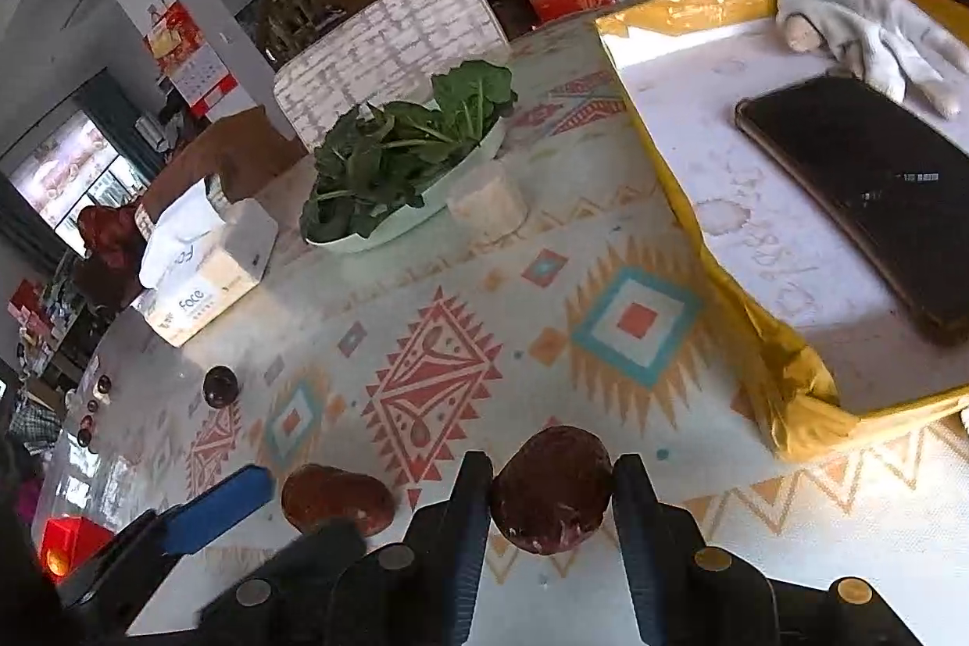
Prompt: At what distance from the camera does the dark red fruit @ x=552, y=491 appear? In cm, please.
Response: 10.5 cm

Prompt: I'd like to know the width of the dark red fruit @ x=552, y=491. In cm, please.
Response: 3.3 cm

